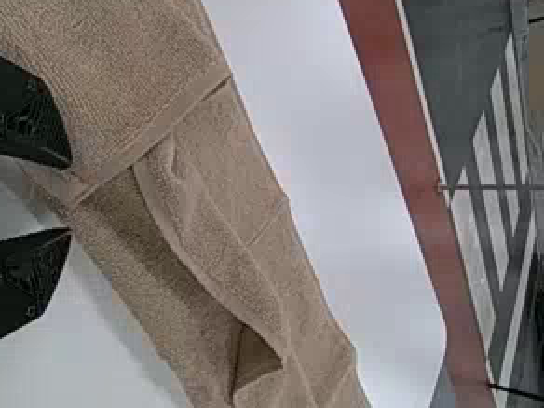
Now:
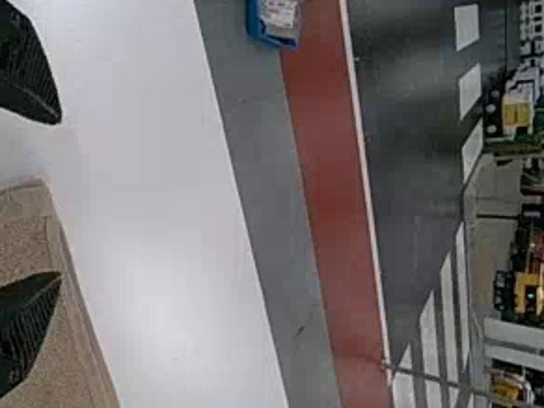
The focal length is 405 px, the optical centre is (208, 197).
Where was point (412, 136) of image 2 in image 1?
out of view
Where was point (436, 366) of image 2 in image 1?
[494, 185]
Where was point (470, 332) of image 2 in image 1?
[527, 153]
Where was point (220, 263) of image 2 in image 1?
out of view
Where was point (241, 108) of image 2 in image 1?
out of view
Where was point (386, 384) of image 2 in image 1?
[445, 205]
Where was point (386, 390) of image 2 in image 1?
[445, 212]
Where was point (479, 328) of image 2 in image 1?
[537, 147]
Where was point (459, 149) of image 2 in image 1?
out of view
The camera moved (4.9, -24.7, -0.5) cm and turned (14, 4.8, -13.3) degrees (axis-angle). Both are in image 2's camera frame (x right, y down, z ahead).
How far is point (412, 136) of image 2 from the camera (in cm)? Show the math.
Match in image 1: out of view, so can't triangulate
Depth ≈ 381.8 cm
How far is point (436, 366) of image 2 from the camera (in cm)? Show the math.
Match in image 1: (494, 185)
Lens distortion: small
Corrected for the turn = (494, 185) rotated by (-14, -4.8, 13.3) degrees = (440, 345)
Parallax in y = 345 − 366 = -21 px
Pixels from centre = 345 − 197 = 148 px
Depth = (focal length × move down − pixels from centre × move ahead) / parallax = (405 × (-24.7) − 148 × (-0.5)) / (-21) = (-10003.5 − (-74)) / (-21) = -9929.5 / (-21) = 472.8 cm
